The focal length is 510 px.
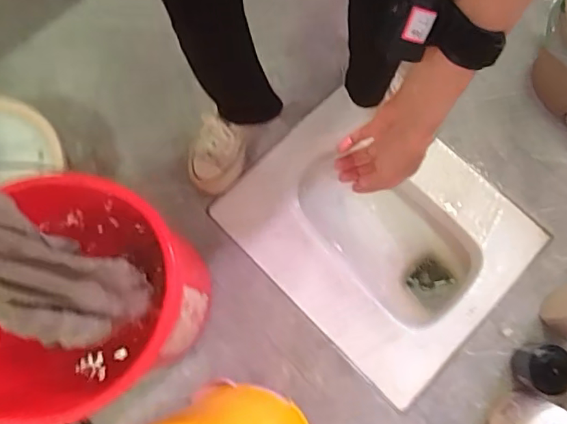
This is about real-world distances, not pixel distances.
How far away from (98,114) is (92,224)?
361 mm

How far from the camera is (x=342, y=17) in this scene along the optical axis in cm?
110.8

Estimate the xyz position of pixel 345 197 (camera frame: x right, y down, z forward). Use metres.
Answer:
(0.138, -0.032, 1.094)

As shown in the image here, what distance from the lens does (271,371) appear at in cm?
97.0

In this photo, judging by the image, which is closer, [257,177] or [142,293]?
[142,293]

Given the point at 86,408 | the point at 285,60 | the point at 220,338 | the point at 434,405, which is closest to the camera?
the point at 86,408

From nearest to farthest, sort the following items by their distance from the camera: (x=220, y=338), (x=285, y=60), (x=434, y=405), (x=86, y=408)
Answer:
1. (x=86, y=408)
2. (x=434, y=405)
3. (x=220, y=338)
4. (x=285, y=60)

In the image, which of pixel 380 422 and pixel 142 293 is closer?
pixel 142 293

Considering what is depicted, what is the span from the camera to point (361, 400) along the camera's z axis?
935mm

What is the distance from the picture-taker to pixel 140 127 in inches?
45.24

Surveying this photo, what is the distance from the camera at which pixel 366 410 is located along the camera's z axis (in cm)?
93.0

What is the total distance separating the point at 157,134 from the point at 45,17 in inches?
14.20

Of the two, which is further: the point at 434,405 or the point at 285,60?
the point at 285,60

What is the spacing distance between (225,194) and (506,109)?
599mm

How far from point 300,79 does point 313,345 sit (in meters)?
0.55

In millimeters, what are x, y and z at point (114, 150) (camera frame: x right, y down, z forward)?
(-330, -132, 1146)

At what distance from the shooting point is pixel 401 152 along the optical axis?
0.44 meters

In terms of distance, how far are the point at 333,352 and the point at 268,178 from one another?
36.2cm

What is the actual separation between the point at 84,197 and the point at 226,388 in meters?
0.40

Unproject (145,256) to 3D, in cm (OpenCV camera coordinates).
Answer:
(-20.7, 6.5, 90.1)

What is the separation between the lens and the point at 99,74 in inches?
46.66

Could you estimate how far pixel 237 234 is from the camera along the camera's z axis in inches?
40.79

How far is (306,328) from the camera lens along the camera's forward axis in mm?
970
